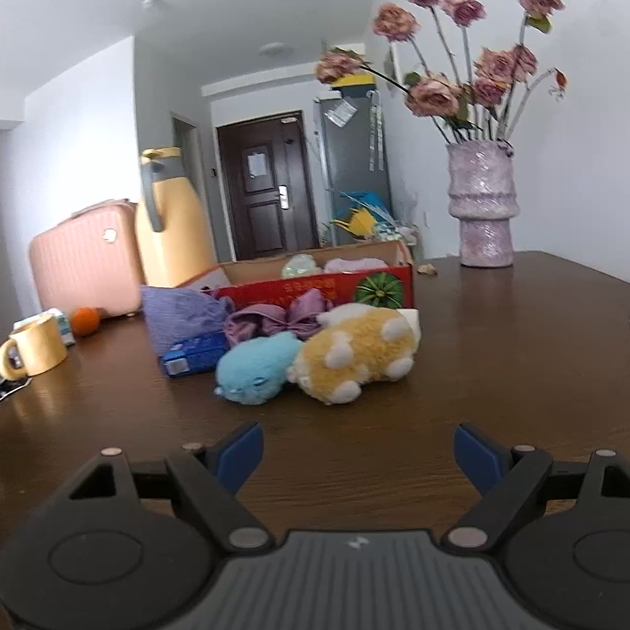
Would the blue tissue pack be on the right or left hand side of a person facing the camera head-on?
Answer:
right
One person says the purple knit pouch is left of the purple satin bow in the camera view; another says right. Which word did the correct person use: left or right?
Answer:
left
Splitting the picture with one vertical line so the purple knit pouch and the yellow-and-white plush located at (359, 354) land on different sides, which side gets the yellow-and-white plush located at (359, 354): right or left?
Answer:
right
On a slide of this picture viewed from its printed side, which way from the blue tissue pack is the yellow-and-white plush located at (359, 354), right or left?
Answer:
right
